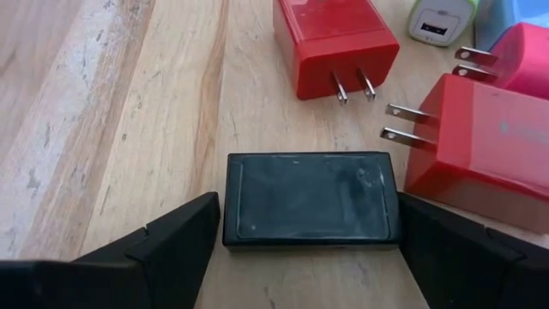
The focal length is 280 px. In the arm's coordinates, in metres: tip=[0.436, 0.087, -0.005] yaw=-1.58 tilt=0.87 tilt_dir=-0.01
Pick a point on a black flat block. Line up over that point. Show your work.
Black flat block: at (310, 199)
Going straight down, the gripper lands at: (302, 201)
Error right in the picture ≈ 0.001 m
Error up in the picture ≈ -0.004 m
Picture right, in the arm's axes = (cos(yaw), sin(yaw)) = (cos(-1.58), sin(-1.58)) = (-0.009, -1.000)
Picture up, in the arm's axes = (-sin(yaw), cos(yaw)) = (1.000, -0.009)
Move = error right · picture right + error up · picture up = 0.001 · (-0.009, -1.000) + (-0.004) · (1.000, -0.009) = (-0.004, -0.001) m
New position = tip + move = (0.436, 0.087) + (-0.004, -0.001) = (0.432, 0.086) m
Distance to move = √((-0.004)² + (-0.001)²) = 0.004 m
Lined up to begin with (within 0.02 m)? 0.004 < 0.02, so yes
